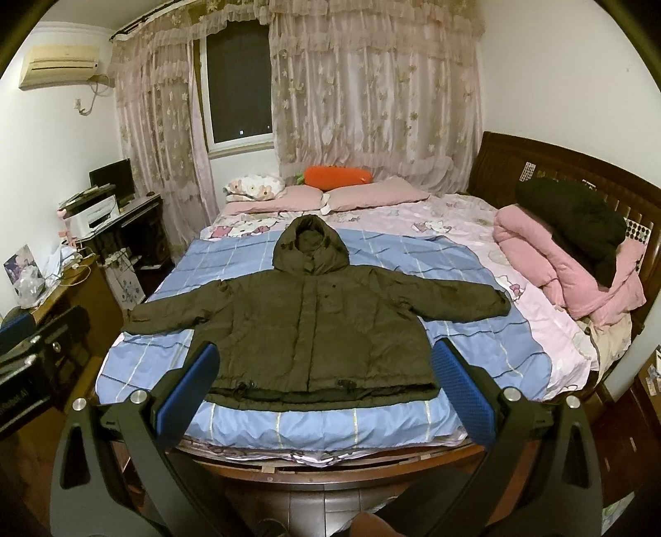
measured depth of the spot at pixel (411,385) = 0.47 metres
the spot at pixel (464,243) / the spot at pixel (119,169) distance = 2.56 metres
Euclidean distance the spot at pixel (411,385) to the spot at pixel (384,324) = 0.20 metres
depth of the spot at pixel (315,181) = 1.72 metres
